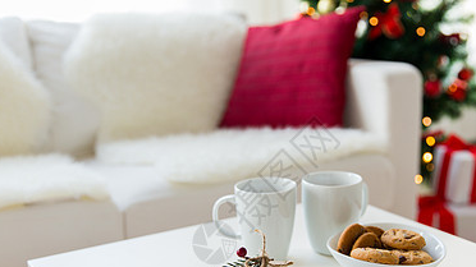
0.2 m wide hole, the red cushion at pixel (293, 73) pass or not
no
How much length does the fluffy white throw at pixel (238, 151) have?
0.9 m
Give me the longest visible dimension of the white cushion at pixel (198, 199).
0.8 m
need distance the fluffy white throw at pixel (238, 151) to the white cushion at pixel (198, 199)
0.2 m
